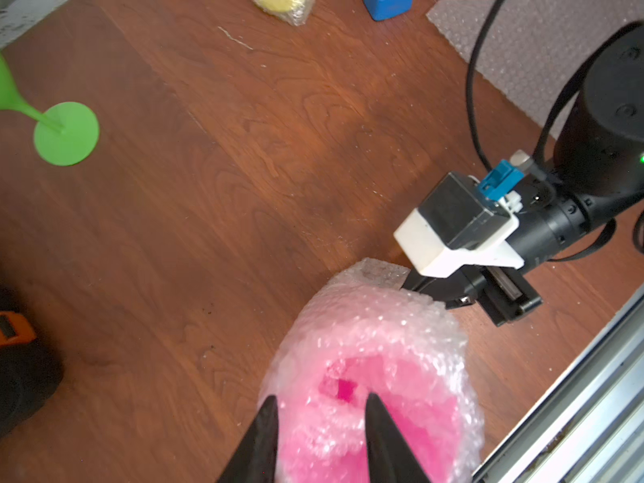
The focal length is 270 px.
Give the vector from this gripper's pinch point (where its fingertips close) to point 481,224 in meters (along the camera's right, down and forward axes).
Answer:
(0.075, -0.060, 0.035)

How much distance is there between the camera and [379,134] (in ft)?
1.032

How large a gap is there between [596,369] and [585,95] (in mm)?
286

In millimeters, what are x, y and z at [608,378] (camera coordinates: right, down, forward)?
(302, 136, 276)

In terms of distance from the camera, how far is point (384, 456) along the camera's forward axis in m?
0.069

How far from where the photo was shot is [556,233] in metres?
0.178

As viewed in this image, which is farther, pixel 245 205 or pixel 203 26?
pixel 203 26

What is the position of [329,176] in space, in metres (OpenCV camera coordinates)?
(0.009, -0.069, 0.309)

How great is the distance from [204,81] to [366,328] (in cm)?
34.3

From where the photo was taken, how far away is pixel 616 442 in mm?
267

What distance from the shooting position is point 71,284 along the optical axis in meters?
0.298

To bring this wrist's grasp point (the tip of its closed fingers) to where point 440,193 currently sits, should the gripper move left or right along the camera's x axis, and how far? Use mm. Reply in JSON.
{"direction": "right", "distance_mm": 60}

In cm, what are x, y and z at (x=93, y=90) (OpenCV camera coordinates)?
(-27.3, -17.0, 33.1)

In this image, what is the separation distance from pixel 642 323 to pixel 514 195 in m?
0.287

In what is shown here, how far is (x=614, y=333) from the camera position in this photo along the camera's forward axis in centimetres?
28.5

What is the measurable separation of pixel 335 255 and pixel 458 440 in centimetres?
20.3

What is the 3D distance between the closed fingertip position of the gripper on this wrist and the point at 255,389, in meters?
0.219

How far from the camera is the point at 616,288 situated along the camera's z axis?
0.939 ft

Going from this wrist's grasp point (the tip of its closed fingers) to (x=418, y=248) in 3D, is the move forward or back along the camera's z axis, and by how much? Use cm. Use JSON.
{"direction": "forward", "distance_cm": 5.2}

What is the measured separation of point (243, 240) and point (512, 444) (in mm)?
352

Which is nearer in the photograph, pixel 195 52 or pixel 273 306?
pixel 273 306

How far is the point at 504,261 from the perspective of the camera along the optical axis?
0.543ft

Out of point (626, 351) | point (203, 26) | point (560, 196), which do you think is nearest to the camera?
point (560, 196)

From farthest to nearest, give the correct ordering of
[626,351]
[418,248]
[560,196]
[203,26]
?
[203,26] > [626,351] > [560,196] > [418,248]

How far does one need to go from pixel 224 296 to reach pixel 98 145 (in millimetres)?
225

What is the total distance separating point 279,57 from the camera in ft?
1.088

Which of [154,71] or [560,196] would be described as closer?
[560,196]
